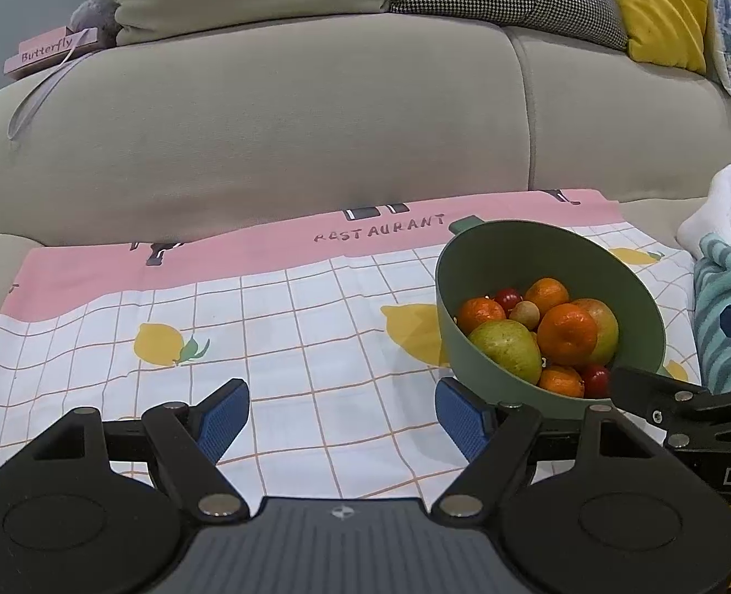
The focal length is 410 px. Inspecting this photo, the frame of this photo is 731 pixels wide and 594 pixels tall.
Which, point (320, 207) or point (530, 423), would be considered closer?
point (530, 423)

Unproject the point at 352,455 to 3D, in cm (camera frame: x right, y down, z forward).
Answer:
(-0.9, 11.1, 27.3)

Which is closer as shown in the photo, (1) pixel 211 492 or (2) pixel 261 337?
(1) pixel 211 492

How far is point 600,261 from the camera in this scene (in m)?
0.339

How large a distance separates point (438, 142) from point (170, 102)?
14.75 inches

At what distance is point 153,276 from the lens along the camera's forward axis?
0.419 metres

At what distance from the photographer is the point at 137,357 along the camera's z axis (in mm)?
332

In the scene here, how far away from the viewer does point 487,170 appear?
58.2 cm

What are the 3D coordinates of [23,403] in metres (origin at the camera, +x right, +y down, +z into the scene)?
(-0.339, 0.110, 0.294)

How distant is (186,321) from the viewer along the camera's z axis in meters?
0.373

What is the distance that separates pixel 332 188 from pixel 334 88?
0.454 feet

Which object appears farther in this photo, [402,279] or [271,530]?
[402,279]

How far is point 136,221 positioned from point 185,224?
2.84 inches

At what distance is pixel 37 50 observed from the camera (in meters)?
0.412

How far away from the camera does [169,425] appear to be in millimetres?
86

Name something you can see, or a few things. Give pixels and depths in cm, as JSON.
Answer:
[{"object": "checked cloth", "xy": [285, 339], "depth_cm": 35.7}]

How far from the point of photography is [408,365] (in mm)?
334

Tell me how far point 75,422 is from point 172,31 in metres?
0.587
